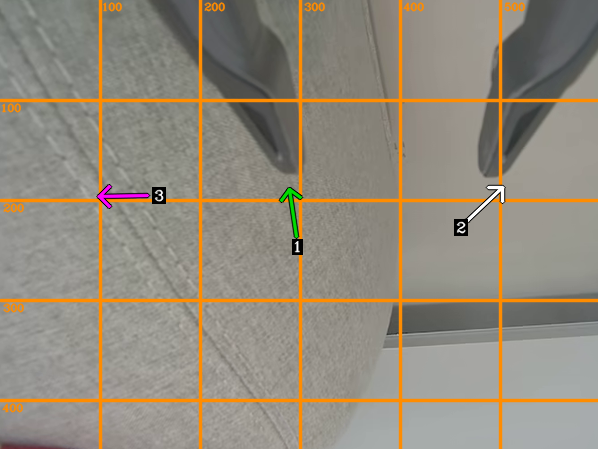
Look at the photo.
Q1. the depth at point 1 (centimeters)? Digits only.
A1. 15.3

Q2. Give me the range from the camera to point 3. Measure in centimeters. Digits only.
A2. 11.3

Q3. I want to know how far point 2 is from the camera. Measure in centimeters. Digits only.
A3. 44.6

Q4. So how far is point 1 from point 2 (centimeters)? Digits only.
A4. 36.9

